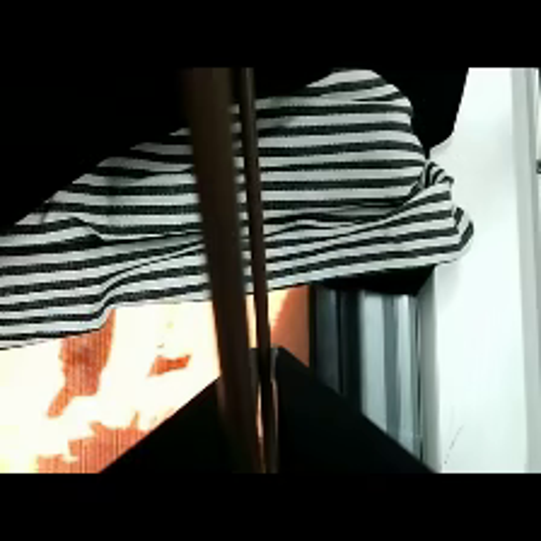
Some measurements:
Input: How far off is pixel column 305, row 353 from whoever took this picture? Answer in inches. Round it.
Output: 12 inches
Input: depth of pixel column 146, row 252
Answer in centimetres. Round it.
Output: 24 centimetres
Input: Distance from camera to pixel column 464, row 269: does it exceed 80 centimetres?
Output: no
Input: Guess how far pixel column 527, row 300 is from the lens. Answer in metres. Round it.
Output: 0.34 metres
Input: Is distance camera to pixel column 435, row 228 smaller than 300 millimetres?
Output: yes
